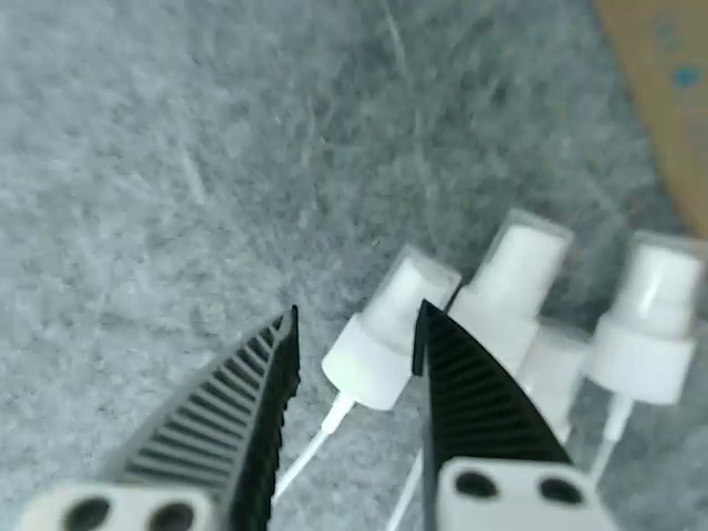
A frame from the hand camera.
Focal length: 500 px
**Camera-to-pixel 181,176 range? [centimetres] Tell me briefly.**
Close to 14.9 centimetres.

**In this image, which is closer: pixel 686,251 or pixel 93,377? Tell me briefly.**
Looks like pixel 686,251.

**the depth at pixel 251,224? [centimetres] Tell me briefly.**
Roughly 15.0 centimetres from the viewpoint.

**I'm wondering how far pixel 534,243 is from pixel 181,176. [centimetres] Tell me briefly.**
Straight line: 10.3 centimetres.

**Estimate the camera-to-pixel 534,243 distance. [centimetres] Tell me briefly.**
About 13.5 centimetres.

